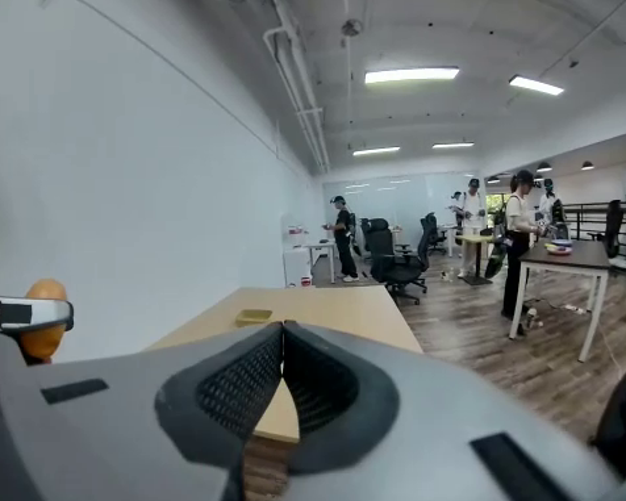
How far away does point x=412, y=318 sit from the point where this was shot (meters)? Around 2.09 metres
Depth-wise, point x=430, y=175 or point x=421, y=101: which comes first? Point x=421, y=101
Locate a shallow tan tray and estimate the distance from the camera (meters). x=251, y=314, 0.89 metres
